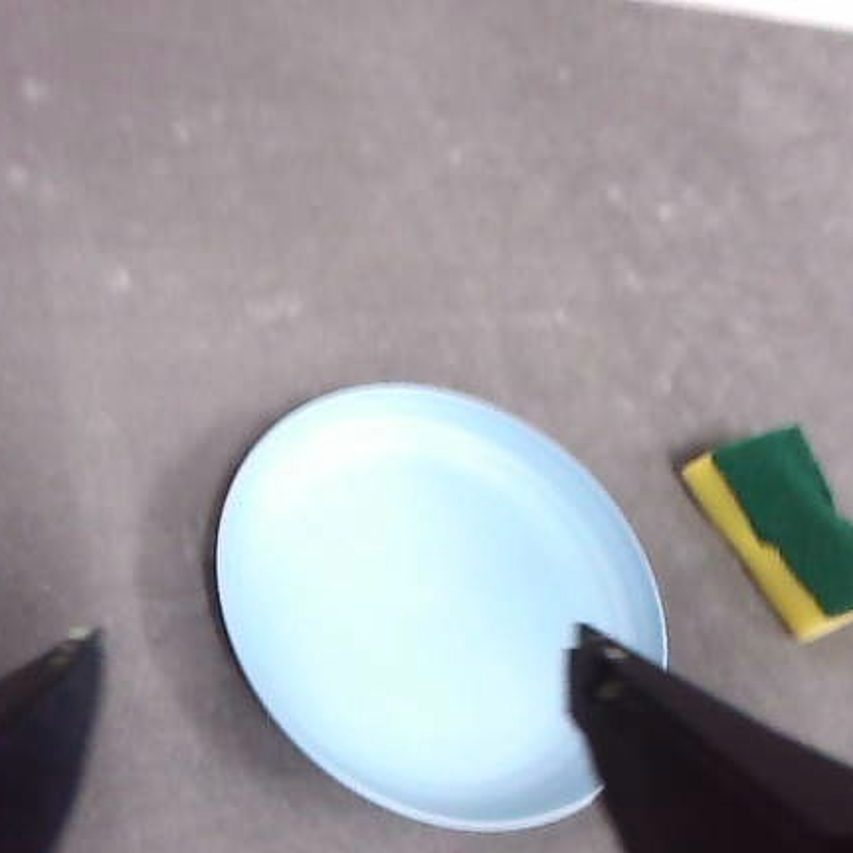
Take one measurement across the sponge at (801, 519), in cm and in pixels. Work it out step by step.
Physical size ≈ 5.6 cm
Edge pixels: (745, 562), (832, 497)
Size in pixels = sqrt((832 - 745)^2 + (562 - 497)^2) = 109 px
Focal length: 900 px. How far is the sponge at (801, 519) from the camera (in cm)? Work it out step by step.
Distance from the camera = focal length * physical size / size in pixels = 900 * 5.6 / 109 = 46.2 cm
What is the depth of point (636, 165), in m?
0.65
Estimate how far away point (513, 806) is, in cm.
34.5
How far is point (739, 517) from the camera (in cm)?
47.5
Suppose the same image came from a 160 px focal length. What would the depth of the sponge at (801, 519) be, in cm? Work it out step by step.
Distance from the camera = focal length * physical size / size in pixels = 160 * 5.6 / 109 = 8.2 cm
